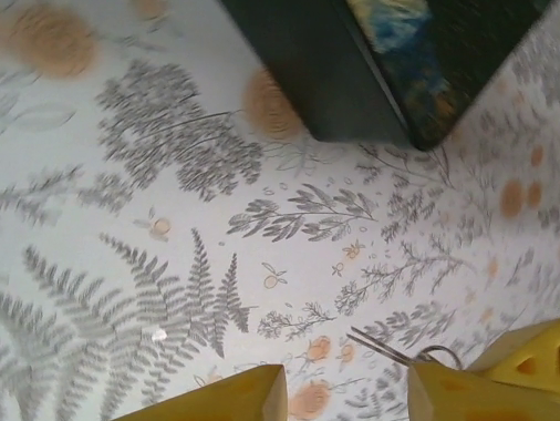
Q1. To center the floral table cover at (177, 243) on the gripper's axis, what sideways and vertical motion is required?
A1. It's 8.6 centimeters to the left and 3.4 centimeters down.

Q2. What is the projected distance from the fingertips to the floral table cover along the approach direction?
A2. Close to 12.6 centimeters.

